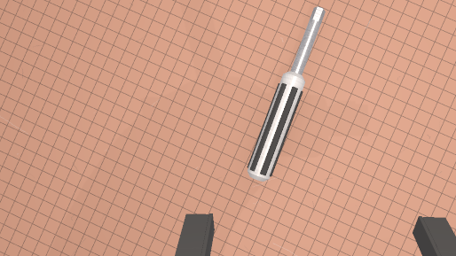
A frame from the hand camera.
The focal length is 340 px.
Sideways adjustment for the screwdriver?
Probably 10 millimetres left.

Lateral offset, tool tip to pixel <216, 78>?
About 58 millimetres left.

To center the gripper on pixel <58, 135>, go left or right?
Pixel <58, 135>? left.

